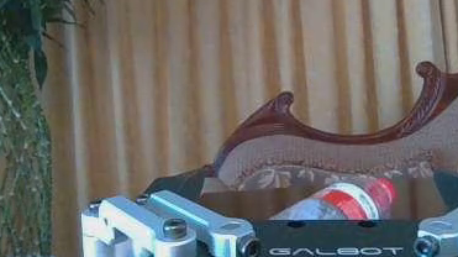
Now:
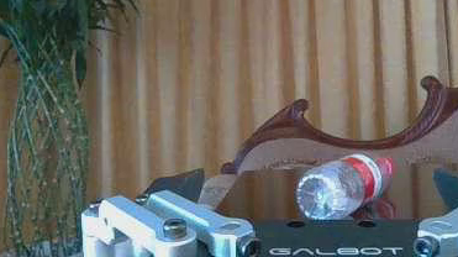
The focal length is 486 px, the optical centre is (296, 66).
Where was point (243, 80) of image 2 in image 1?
[224, 73]
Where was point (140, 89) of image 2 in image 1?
[112, 86]
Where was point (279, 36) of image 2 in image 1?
[261, 24]
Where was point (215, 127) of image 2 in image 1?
[195, 125]
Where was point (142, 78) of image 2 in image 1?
[114, 74]
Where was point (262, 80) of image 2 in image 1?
[244, 72]
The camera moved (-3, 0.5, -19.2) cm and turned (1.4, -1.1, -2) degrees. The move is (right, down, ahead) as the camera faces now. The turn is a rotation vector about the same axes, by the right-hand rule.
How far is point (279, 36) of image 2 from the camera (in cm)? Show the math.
Same point in image 1: (261, 24)
Lens distortion: small
Corrected for the turn = (261, 24) rotated by (-1.4, 1.1, 2) degrees = (272, 35)
Shift in x = 272 - 279 = -7 px, too small to triangulate
Depth by eye ≈ 258.8 cm
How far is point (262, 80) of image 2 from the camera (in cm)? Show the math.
Same point in image 1: (244, 72)
Lens distortion: small
Corrected for the turn = (244, 72) rotated by (-1.4, 1.1, 2) degrees = (253, 82)
Shift in x = 253 - 262 = -9 px, too small to triangulate
Depth by eye ≈ 258.7 cm
